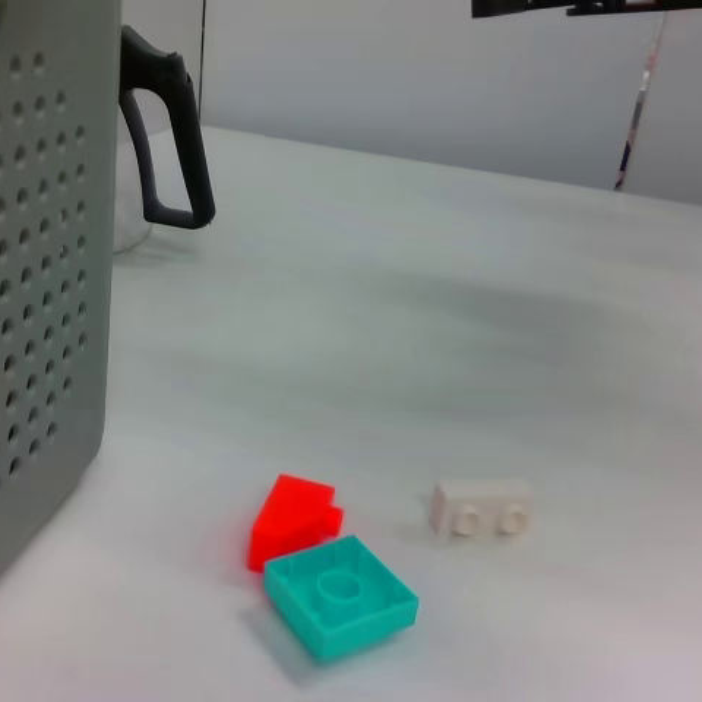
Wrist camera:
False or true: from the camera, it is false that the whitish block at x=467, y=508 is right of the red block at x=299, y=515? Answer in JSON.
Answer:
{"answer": "false"}
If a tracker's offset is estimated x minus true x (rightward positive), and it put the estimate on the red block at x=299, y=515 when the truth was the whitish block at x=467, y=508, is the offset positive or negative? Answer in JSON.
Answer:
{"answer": "negative"}
